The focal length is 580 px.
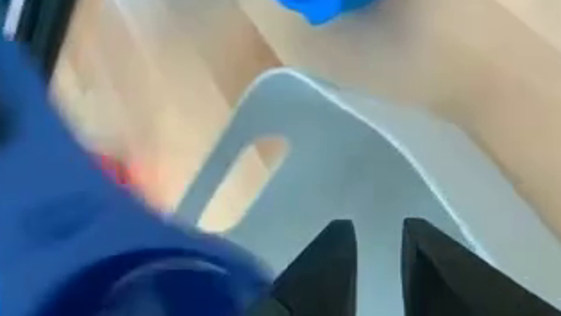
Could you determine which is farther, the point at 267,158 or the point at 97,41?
the point at 97,41

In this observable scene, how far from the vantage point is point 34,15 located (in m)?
0.585

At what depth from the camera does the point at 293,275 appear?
0.081 meters

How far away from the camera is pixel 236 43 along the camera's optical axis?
1.116 ft

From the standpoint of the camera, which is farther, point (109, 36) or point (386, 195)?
point (109, 36)

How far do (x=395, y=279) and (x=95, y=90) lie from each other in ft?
1.140

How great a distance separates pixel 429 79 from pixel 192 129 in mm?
187

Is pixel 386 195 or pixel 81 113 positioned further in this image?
pixel 81 113

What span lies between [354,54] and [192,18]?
15.2 cm

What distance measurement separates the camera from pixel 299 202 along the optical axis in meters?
0.253

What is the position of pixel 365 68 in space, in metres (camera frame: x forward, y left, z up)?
(0.263, -0.039, 0.041)

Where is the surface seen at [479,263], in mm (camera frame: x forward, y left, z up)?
(83, -29, -15)

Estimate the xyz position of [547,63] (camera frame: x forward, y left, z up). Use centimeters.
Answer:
(19.5, -9.4, 3.3)

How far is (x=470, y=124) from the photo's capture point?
0.220m

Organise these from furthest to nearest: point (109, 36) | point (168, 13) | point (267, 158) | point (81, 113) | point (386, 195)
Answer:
point (81, 113), point (109, 36), point (168, 13), point (267, 158), point (386, 195)

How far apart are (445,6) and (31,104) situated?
158 millimetres

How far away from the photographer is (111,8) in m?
0.481

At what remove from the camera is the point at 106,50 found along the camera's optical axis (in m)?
0.489

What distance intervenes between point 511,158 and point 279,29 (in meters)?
0.151

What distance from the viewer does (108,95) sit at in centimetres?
48.4

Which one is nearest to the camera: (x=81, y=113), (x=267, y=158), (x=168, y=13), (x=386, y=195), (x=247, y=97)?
(x=247, y=97)

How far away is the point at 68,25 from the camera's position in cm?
55.9

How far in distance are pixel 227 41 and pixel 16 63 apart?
0.196 metres
